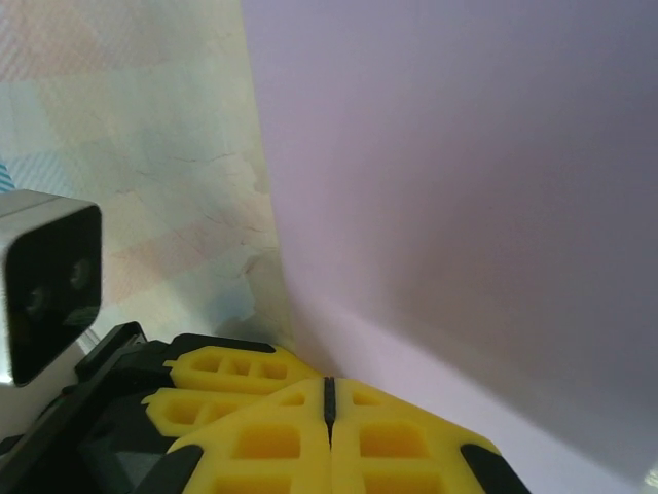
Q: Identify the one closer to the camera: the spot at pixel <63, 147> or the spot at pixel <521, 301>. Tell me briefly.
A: Looks like the spot at pixel <521, 301>.
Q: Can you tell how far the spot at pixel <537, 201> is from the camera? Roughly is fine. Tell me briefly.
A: Approximately 7 centimeters.
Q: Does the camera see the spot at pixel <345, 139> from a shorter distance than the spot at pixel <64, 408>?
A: Yes.
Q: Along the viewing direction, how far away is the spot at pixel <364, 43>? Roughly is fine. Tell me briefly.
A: Its depth is about 8 centimeters.
